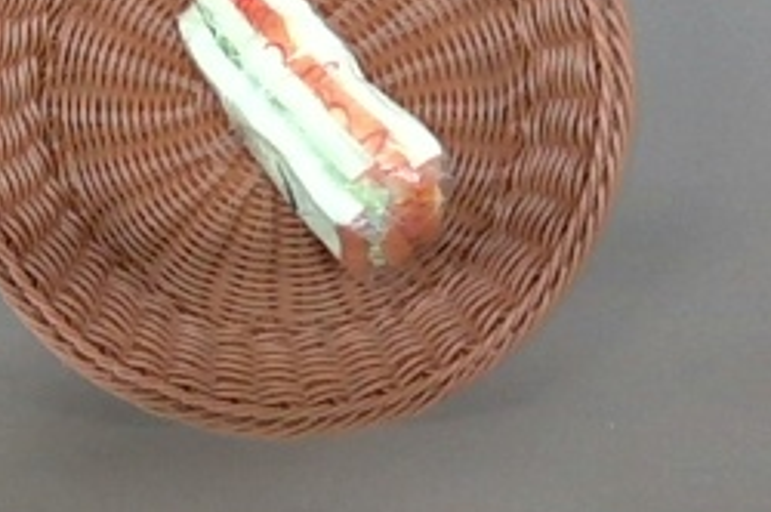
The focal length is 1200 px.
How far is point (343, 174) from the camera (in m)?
0.436
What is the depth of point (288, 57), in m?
0.474
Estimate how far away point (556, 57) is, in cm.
51.8
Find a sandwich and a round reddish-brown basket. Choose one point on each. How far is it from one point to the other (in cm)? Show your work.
Sandwich: pixel (313, 109), depth ~ 45.4 cm
Round reddish-brown basket: pixel (66, 165), depth ~ 55.2 cm
Gap in the image plane ~ 11.2 cm
Depth gap = 55.2 - 45.4 = 9.8 cm
Total distance = sqrt(gap in the image plane**2 + depth gap**2) = sqrt(11.2**2 + 9.8**2) = 14.9 cm
